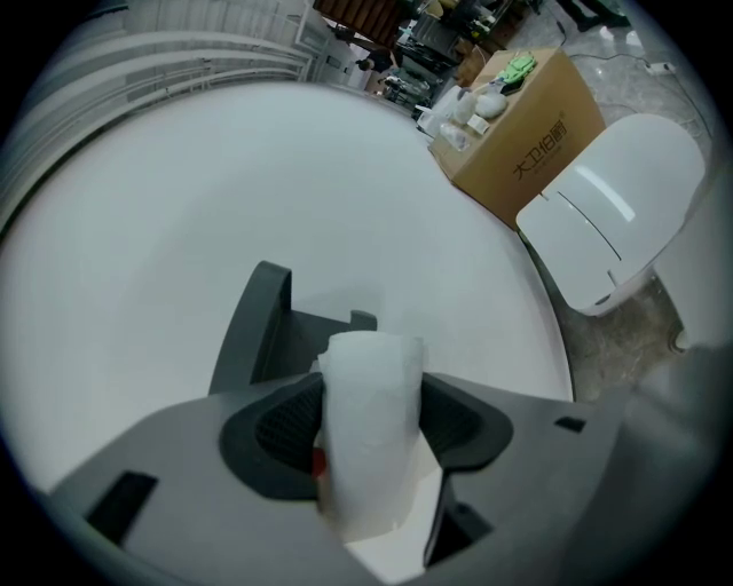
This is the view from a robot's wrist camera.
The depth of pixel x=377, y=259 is 256 millimeters.
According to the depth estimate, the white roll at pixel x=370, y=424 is 71 millimeters from the camera.
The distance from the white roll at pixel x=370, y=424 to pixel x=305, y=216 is 265 millimeters.
